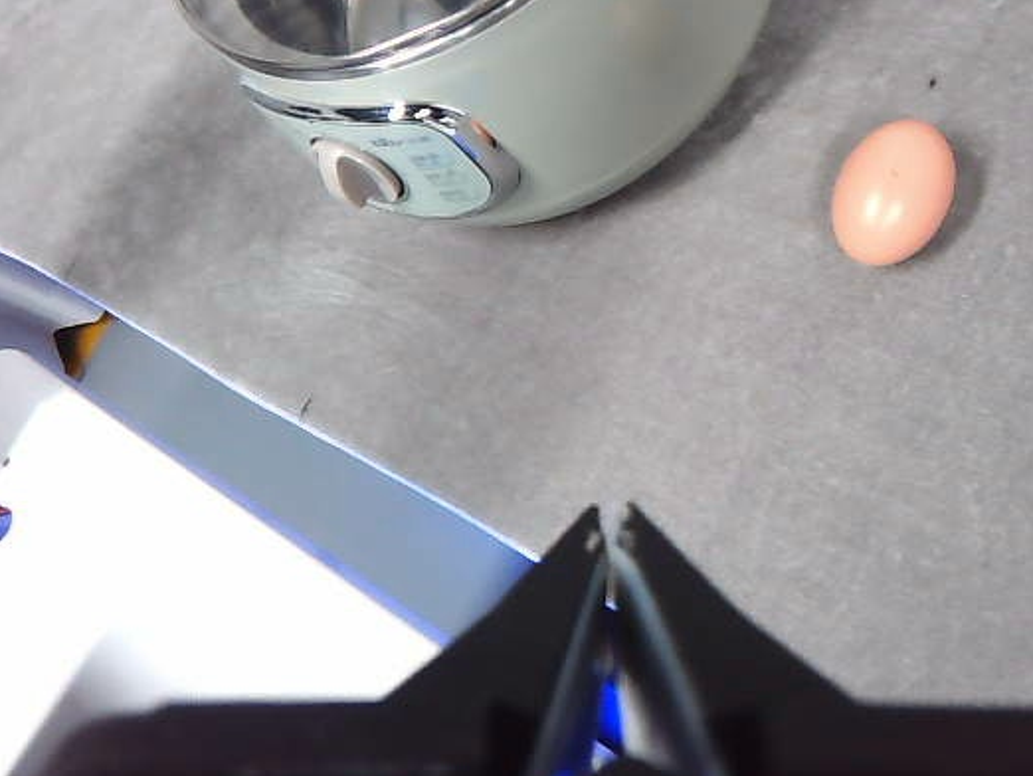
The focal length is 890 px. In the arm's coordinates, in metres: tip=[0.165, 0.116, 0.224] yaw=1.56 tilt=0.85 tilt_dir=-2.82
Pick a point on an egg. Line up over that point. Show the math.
Egg: at (895, 185)
Where the gripper would land: (809, 661)
Offset right in the picture ≈ 0.050 m
Offset up in the picture ≈ 0.166 m
Picture right, in the arm's axes = (cos(yaw), sin(yaw)) = (cos(1.56), sin(1.56)) = (0.011, 1.000)
Picture up, in the arm's axes = (-sin(yaw), cos(yaw)) = (-1.000, 0.011)
Move = offset right · picture right + offset up · picture up = 0.050 · (0.011, 1.000) + 0.166 · (-1.000, 0.011) = (-0.165, 0.052) m
New position = tip + move = (0.165, 0.116) + (-0.165, 0.052) = (0.000, 0.168) m
Length of the move = √((-0.165)² + 0.052²) = 0.173 m
Already lined up (within 0.02 m)? 0.173 ≥ 0.02, so no
